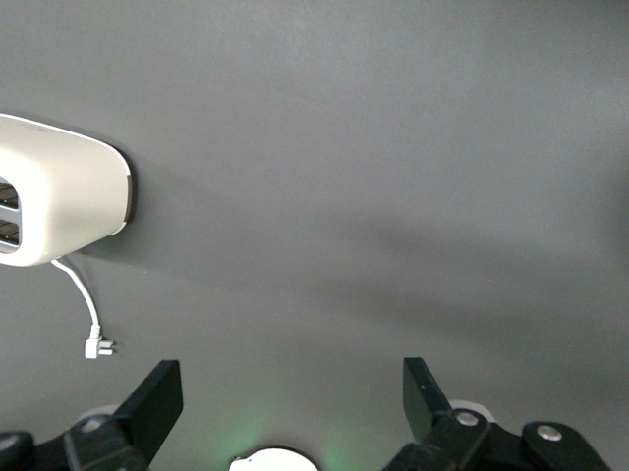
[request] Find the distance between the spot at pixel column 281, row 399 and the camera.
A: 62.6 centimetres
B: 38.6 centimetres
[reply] A
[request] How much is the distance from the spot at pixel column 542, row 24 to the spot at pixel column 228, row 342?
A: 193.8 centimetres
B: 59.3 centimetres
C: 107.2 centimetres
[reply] B
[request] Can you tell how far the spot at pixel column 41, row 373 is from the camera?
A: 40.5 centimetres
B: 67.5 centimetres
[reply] B
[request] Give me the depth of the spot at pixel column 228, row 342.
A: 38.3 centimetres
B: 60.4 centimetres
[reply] B
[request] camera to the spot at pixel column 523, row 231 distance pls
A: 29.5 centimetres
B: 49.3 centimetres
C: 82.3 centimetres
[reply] B
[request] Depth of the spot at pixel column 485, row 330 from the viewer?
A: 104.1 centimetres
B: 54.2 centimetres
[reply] B
